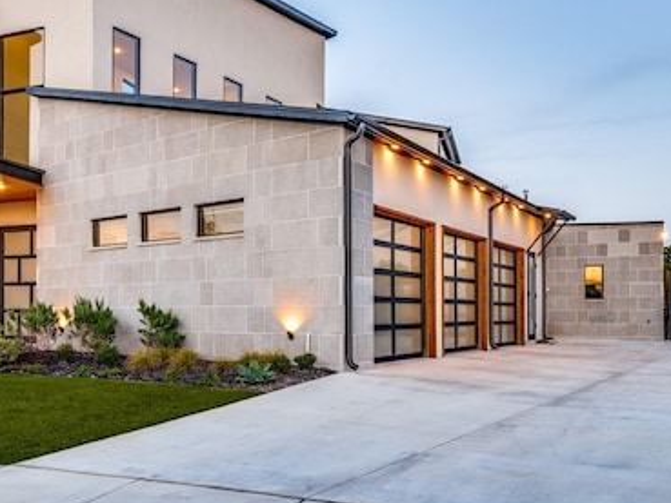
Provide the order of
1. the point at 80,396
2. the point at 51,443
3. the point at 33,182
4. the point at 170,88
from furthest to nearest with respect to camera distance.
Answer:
the point at 170,88 → the point at 33,182 → the point at 80,396 → the point at 51,443

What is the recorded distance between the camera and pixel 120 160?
1332 centimetres

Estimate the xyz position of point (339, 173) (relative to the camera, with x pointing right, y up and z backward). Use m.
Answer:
(0.05, 1.33, -10.68)

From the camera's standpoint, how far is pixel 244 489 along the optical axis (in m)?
4.41

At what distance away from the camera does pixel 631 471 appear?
505 centimetres

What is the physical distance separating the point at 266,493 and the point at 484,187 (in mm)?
13497

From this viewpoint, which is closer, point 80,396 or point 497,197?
point 80,396

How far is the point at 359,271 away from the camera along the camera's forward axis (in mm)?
11009

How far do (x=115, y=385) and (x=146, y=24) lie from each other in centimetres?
1112

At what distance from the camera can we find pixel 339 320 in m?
10.6

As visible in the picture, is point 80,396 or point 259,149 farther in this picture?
point 259,149

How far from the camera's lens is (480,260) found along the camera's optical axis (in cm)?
1733

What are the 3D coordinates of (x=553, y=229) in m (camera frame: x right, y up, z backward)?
(7.60, 0.76, -22.71)

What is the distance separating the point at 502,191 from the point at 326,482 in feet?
46.7

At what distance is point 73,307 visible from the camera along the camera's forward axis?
13734mm

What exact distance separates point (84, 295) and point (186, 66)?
782 centimetres

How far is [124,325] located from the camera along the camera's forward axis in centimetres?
1302

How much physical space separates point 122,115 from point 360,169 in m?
5.76

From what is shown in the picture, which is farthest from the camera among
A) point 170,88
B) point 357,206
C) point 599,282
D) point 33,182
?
point 599,282

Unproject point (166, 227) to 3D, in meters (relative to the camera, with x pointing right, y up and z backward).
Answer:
(-3.55, 0.50, -12.76)

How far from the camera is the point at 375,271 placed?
1240cm

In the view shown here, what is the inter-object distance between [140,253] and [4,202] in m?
5.89
